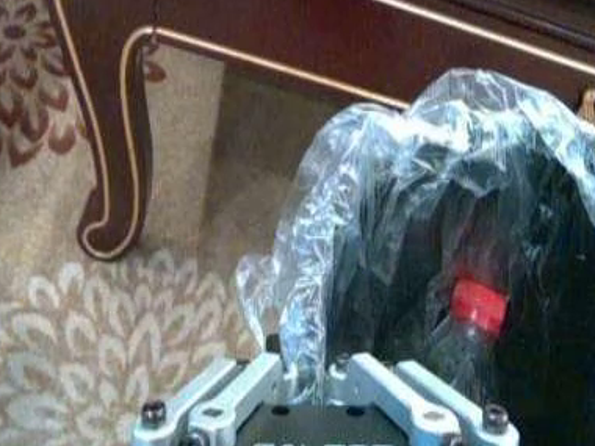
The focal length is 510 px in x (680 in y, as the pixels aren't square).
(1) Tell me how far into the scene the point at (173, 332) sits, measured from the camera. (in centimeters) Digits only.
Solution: 72.3
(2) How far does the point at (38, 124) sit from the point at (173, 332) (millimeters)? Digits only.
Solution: 389
